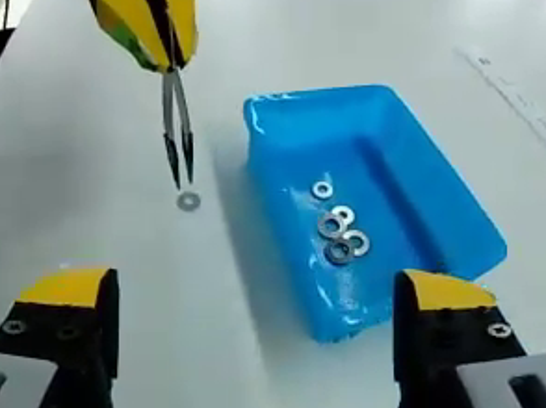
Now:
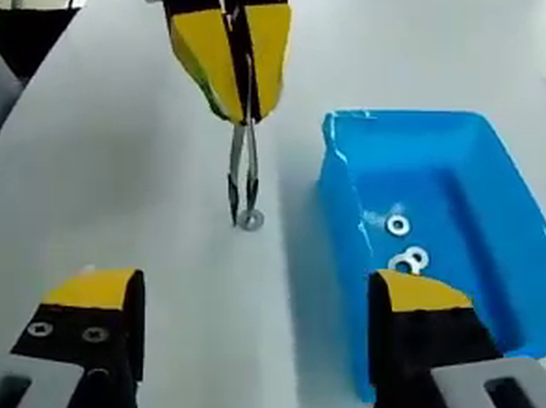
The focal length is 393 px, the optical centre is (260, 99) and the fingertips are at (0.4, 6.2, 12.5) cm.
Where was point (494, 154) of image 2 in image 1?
[404, 120]
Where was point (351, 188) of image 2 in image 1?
[277, 163]
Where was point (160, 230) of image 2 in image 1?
[114, 222]
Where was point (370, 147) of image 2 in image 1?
[290, 126]
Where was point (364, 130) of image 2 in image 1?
[283, 111]
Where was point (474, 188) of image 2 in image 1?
[389, 150]
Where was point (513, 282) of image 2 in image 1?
[434, 225]
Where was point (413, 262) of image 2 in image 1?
[340, 219]
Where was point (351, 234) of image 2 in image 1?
[282, 203]
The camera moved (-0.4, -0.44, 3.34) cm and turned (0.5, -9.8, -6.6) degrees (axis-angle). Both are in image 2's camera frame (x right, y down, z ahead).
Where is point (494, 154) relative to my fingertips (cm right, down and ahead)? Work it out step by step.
In image 1: (404, 120)
Lens distortion: too large to triangulate
Estimated depth ≈ 22.6 cm
Right of the camera ≈ 15.5 cm
Down from the camera ≈ 3.7 cm
Offset = (right, down, depth) - fingertips = (15.5, 3.7, 22.6) - (0.4, 6.2, 12.5) = (15.1, -2.5, 10.1) cm
Would the fingertips close on that exact spot? no
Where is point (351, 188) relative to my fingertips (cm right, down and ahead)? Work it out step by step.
In image 1: (277, 163)
Lens distortion: too large to triangulate
Estimated depth ≈ 19.3 cm
Right of the camera ≈ 4.6 cm
Down from the camera ≈ 4.6 cm
Offset = (right, down, depth) - fingertips = (4.6, 4.6, 19.3) - (0.4, 6.2, 12.5) = (4.2, -1.6, 6.8) cm
Would the fingertips close on that exact spot? no
